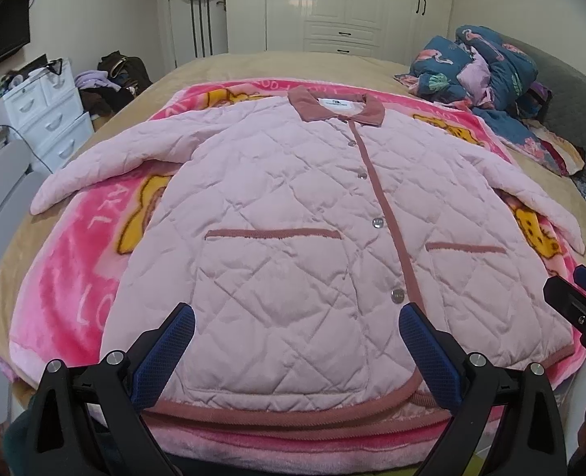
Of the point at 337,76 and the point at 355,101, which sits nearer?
the point at 355,101

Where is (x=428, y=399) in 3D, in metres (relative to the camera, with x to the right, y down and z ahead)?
(0.121, 0.145, 0.165)

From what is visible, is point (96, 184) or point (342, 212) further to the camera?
point (96, 184)

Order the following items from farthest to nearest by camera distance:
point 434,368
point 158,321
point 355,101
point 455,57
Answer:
point 455,57
point 355,101
point 158,321
point 434,368

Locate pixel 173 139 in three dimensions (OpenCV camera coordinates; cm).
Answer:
(-20.9, -17.2, 37.7)

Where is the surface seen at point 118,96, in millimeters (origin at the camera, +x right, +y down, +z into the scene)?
(-1182, -955, 1179)

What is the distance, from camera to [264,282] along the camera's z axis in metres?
0.228

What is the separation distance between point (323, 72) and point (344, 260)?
102.6 centimetres

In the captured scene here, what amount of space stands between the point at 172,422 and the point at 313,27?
2.856 metres

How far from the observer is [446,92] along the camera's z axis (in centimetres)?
73.4

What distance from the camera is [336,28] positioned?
1.842 metres

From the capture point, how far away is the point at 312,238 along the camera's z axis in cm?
26.4

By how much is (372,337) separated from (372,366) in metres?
0.027

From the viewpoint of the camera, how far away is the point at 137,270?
0.232m

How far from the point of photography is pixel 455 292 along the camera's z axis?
22.4 centimetres

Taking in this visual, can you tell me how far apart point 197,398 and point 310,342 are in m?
0.107

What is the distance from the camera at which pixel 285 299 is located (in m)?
0.217

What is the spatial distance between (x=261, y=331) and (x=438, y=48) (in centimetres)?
135.7

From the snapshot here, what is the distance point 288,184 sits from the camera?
0.333 m

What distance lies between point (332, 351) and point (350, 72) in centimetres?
120.0

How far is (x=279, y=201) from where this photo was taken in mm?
307

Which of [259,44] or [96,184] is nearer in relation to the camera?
[96,184]

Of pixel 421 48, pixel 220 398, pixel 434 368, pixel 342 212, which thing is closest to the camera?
pixel 434 368
